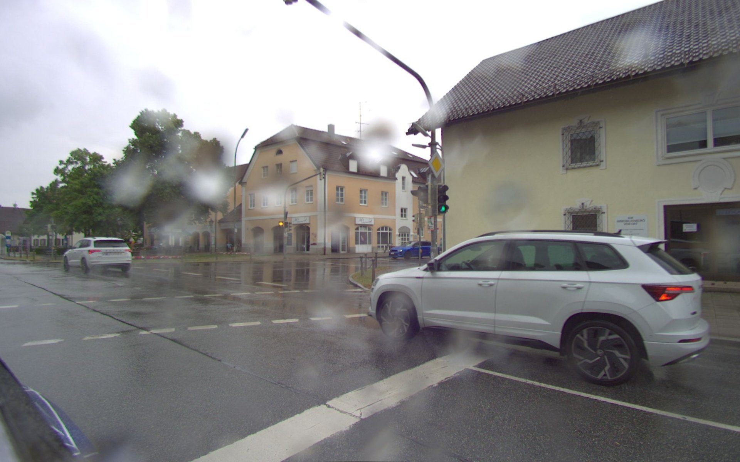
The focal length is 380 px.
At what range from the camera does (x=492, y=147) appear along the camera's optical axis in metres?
14.8

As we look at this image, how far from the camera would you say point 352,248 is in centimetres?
3838

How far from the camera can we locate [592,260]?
4.03 metres

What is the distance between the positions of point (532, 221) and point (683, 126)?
4.94 meters

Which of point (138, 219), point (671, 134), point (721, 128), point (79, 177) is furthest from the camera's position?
point (79, 177)

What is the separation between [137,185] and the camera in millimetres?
33078

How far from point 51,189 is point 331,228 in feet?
149

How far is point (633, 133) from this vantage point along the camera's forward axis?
466 inches

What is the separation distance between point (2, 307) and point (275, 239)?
38308mm

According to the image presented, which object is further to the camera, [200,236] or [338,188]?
[200,236]

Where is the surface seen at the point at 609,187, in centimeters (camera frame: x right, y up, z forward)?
(781, 130, 1222)

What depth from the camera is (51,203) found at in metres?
59.8

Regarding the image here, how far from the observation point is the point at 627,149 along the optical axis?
39.2 feet

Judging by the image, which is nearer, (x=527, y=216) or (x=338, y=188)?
(x=527, y=216)

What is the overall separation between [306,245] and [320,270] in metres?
4.43

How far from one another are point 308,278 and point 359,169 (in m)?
12.3

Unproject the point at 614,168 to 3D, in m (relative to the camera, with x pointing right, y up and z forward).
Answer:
(7.89, 1.88, 12.15)

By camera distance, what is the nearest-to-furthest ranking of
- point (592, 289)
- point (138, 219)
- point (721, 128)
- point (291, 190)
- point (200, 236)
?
point (592, 289) < point (721, 128) < point (138, 219) < point (291, 190) < point (200, 236)

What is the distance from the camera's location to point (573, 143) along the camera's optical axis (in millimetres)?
13410

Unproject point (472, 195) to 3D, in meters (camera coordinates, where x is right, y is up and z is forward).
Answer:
(4.32, 1.33, 15.41)

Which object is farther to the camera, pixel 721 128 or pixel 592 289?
pixel 721 128

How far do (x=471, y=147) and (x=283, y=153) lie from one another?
2768 cm

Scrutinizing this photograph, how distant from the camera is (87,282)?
13.6m
